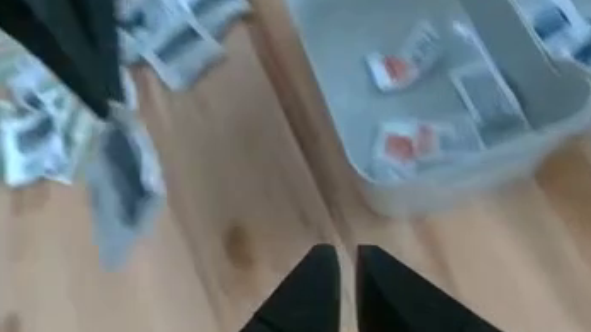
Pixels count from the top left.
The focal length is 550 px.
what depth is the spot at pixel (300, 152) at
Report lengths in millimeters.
390 mm
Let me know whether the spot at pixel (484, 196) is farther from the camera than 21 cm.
yes
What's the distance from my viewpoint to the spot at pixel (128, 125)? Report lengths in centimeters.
19.1 cm
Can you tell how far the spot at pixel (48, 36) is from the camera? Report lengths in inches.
7.3 in
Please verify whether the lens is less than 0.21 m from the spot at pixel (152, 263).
no
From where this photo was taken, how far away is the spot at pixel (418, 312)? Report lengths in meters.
0.075 m
